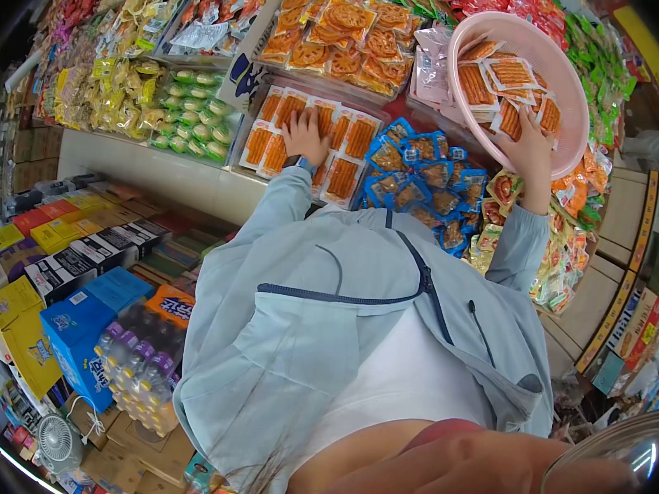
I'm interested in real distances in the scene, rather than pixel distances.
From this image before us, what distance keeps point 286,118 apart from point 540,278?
81.0 cm

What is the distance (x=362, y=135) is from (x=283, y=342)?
19.62 inches

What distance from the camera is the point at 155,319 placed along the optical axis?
24.22 inches

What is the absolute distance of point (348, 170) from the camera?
564mm

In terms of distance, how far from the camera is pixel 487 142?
0.320 meters

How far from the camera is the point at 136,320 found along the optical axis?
22.49 inches

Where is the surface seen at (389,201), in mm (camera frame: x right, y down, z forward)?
(126, -96, 524)

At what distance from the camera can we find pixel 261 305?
176mm

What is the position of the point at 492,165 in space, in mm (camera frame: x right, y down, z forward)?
(419, -211, 533)

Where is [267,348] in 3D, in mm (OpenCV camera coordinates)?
(-44, 72, 166)

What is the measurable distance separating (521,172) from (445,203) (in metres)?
0.224

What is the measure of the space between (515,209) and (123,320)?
972 mm

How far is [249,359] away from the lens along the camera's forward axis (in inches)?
6.43

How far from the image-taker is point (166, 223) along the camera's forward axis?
1.244 meters

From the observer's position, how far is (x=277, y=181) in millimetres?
478

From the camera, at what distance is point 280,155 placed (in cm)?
55.4
